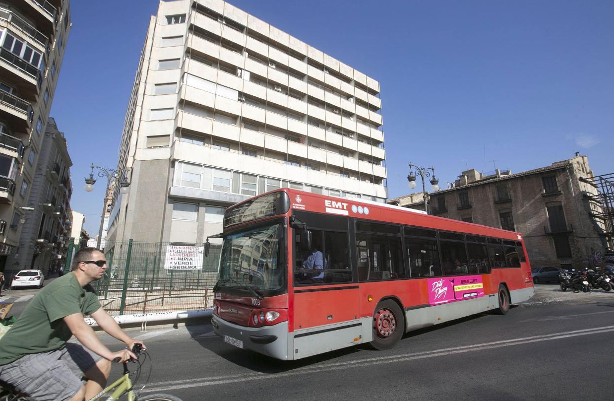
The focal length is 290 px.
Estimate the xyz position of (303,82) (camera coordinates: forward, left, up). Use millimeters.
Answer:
(30489, 333, 12513)

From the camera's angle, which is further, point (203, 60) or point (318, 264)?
point (203, 60)

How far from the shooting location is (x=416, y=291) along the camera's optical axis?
6.60m

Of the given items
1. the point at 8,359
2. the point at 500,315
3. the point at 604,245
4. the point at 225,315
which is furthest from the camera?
the point at 604,245

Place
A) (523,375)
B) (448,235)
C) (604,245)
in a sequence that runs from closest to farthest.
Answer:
(523,375), (448,235), (604,245)

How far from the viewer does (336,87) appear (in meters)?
33.2

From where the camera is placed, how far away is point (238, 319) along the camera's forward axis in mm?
4917

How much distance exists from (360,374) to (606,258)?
30.7m

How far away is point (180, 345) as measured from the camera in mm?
6676

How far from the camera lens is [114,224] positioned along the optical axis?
94.7 ft

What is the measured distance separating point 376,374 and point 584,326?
22.1 feet

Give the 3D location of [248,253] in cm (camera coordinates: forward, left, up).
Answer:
(538, 109, -98)

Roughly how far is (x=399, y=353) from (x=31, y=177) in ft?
107

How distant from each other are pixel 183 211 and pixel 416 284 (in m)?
18.5

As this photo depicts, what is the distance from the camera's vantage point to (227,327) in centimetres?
510

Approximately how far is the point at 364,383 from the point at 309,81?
31621 millimetres

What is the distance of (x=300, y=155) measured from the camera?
2749cm

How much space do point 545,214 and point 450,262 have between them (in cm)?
2971

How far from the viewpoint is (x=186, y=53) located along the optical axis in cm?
2413

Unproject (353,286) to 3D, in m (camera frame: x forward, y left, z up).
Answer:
(5.45, -0.89, -1.63)

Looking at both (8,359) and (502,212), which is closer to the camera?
(8,359)

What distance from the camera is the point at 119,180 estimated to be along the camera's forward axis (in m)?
23.9
